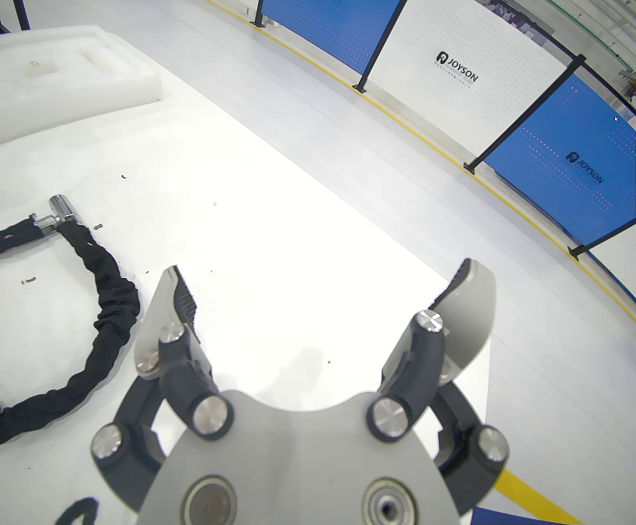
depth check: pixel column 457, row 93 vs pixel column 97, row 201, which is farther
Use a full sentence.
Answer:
Of pixel column 457, row 93 and pixel column 97, row 201, the one sitting further away is pixel column 457, row 93.
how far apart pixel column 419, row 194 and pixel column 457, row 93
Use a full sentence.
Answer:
The direct distance between pixel column 419, row 194 and pixel column 457, row 93 works out to 115 cm.
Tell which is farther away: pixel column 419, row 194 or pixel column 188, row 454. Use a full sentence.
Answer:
Comparing how far pixel column 419, row 194 and pixel column 188, row 454 are from the camera, the farther is pixel column 419, row 194.
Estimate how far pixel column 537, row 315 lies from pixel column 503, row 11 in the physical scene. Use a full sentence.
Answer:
Between pixel column 503, row 11 and pixel column 537, row 315, the distance is 225 cm.
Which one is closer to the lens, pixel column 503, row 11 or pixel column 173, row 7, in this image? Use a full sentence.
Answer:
The nearer to the camera, of pixel column 503, row 11 and pixel column 173, row 7, is pixel column 503, row 11.
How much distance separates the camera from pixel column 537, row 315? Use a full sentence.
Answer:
In this image, the depth of pixel column 537, row 315 is roughly 158 cm.
